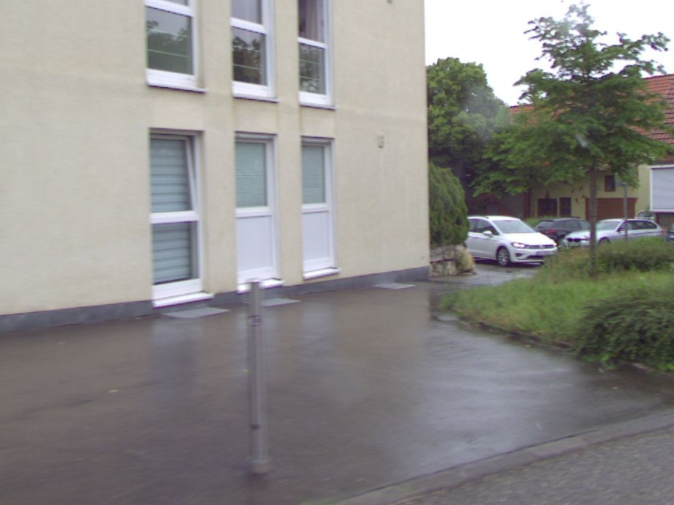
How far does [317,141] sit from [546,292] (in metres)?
5.04

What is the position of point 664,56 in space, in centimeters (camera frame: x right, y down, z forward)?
(472, -275, 1075)

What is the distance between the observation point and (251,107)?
10.7 metres

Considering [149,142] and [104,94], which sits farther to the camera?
[149,142]

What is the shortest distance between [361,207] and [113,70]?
595 cm

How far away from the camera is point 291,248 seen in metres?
11.7

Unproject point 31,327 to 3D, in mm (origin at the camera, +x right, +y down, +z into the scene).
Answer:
(-3288, 777, 7665)

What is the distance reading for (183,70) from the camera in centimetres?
981

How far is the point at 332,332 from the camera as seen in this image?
507 inches

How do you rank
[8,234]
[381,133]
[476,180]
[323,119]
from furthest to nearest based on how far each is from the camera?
[476,180]
[381,133]
[323,119]
[8,234]

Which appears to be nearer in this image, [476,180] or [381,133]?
[381,133]

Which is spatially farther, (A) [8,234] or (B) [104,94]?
(B) [104,94]

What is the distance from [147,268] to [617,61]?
24.9ft

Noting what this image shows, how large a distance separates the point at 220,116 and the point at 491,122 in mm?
41343

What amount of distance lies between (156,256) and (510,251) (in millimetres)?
15591

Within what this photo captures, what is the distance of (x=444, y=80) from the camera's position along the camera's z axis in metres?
49.5

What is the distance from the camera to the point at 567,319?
8032 mm

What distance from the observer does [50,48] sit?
7807 millimetres

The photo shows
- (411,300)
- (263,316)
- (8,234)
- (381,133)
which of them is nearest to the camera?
(8,234)

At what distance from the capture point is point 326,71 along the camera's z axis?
12625mm

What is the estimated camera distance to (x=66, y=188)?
26.5 ft

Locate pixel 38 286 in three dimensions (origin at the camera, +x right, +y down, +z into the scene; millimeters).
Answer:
(-3289, 370, 7844)

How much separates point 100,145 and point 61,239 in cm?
120
